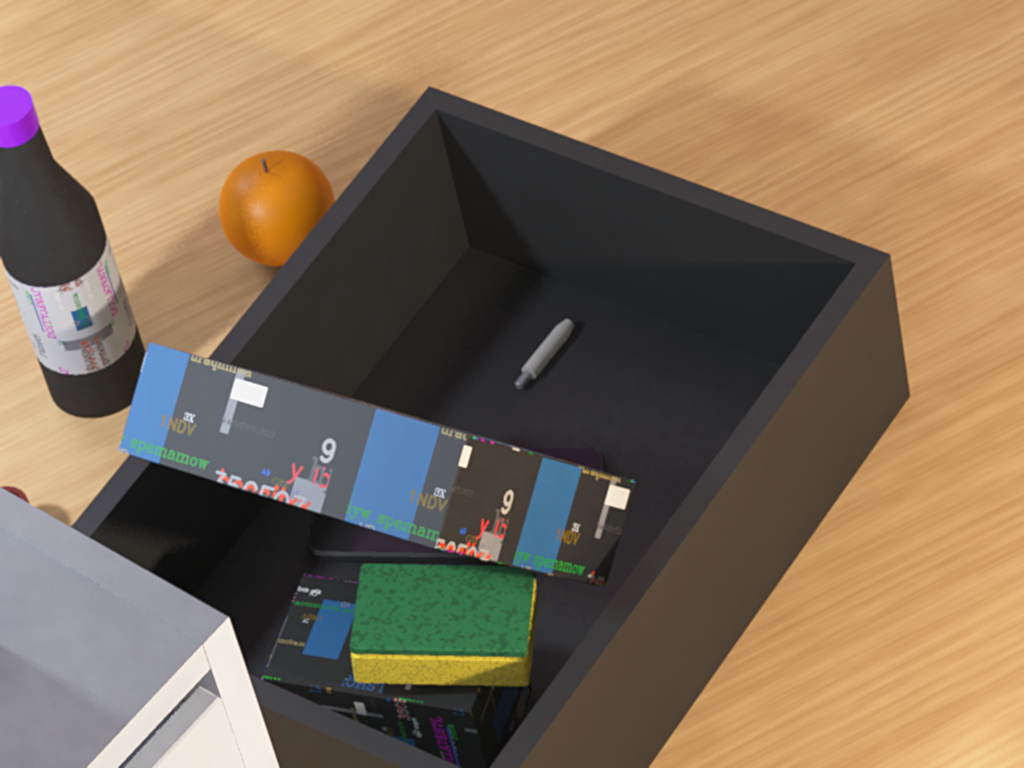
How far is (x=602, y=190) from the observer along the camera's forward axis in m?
2.576

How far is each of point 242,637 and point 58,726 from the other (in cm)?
66.6

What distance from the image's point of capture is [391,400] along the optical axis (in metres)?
2.632

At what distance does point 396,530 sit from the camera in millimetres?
2281

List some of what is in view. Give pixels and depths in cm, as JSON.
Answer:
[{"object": "sponge", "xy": [444, 625], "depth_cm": 238.2}, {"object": "box", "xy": [377, 467], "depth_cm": 229.3}]

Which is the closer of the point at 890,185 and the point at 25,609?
the point at 25,609

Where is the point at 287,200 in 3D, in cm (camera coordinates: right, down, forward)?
(-12.9, -10.5, 267.0)

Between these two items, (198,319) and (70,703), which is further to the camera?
(198,319)

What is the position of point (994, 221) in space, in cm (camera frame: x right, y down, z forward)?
(27.5, -9.3, 265.2)

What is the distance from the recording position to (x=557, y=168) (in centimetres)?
258.5

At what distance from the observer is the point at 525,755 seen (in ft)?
7.592

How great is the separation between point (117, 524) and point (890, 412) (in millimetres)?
433

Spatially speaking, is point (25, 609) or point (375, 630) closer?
point (25, 609)

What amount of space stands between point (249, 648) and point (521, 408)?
21.3cm

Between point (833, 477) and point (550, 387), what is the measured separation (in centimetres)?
18.7

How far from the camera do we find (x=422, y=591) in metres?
2.400

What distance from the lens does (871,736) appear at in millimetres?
2436

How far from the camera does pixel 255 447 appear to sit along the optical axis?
7.651 ft
